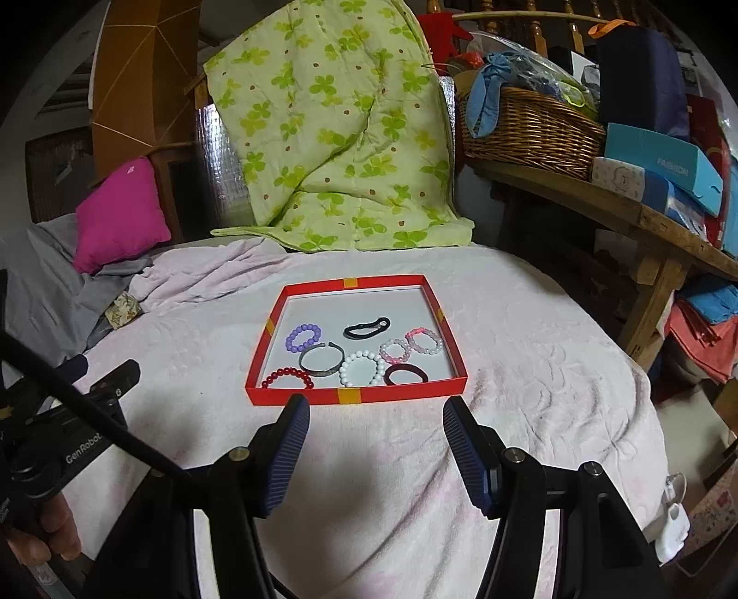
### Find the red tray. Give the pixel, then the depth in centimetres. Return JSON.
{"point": [354, 396], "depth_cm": 31.5}

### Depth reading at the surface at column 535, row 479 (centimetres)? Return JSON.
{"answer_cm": 6.2}

